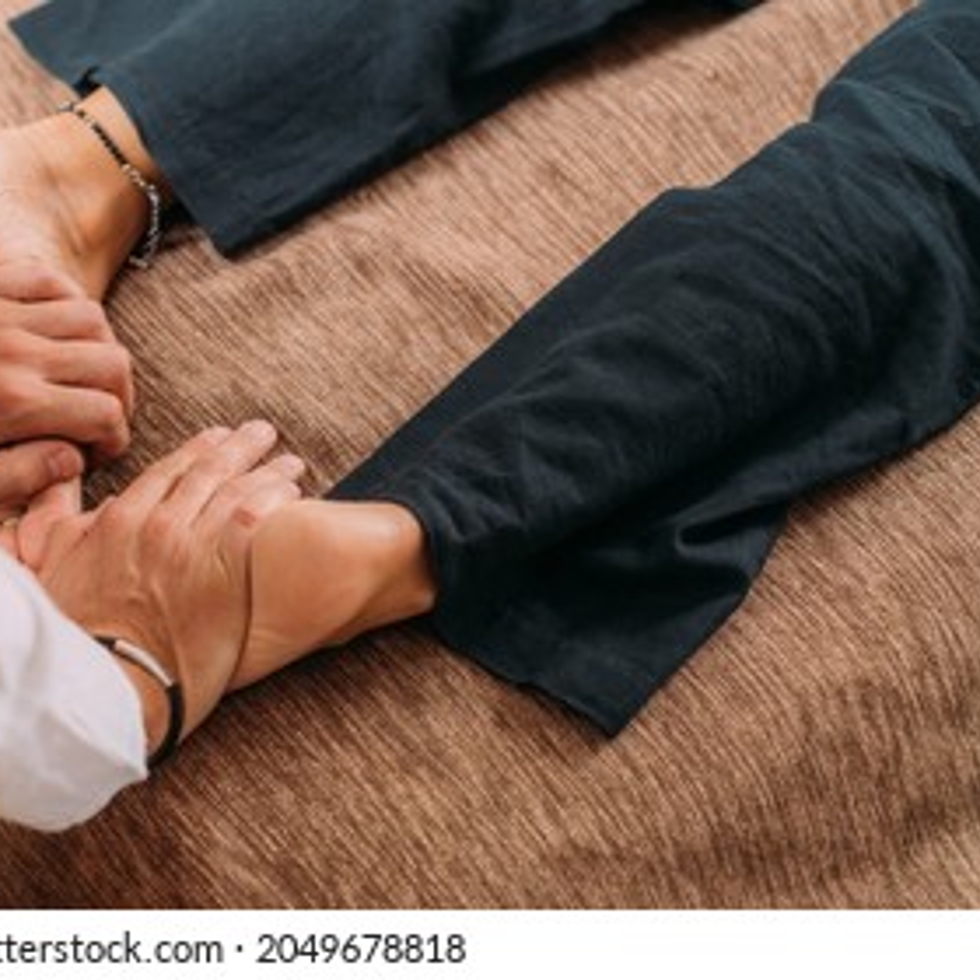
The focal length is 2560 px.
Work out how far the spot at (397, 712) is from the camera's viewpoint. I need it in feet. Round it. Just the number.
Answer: 4
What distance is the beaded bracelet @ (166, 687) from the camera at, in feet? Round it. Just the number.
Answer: 4
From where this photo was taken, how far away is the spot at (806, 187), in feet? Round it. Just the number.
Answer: 4
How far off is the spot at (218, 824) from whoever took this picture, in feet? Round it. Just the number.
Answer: 4
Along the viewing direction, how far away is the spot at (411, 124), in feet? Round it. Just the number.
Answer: 5
